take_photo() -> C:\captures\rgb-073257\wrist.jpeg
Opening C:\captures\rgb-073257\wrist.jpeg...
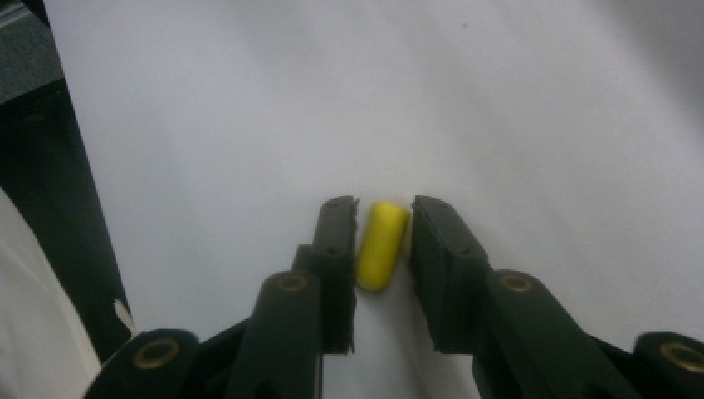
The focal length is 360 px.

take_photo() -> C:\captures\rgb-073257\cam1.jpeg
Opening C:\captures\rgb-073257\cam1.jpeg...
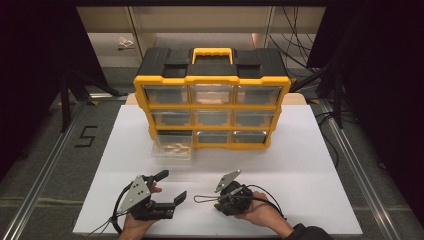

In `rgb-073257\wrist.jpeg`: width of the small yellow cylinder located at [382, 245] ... 1.1cm.
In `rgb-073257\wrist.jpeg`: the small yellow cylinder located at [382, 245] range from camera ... 10.0cm.
